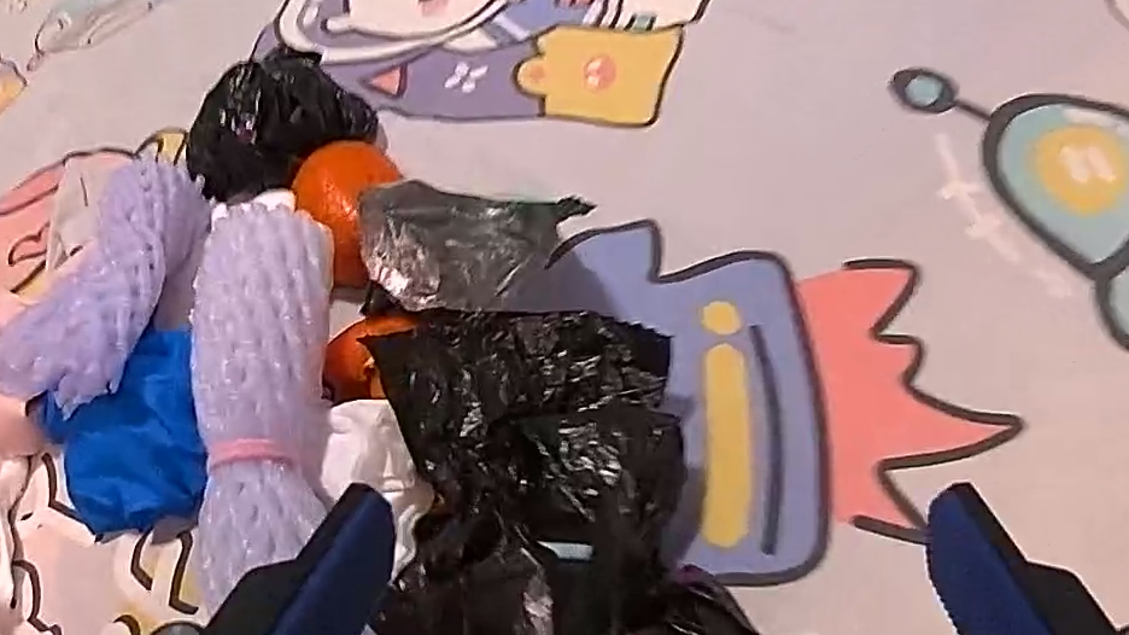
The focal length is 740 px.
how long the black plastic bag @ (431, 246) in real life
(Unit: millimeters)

I'd guess 53 millimeters.

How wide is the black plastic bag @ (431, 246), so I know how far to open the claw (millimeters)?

Close to 32 millimeters.

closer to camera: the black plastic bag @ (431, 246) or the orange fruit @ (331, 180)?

The black plastic bag is the nearer one.

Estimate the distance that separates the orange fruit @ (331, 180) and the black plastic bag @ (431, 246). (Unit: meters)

The distance is about 0.083 meters.

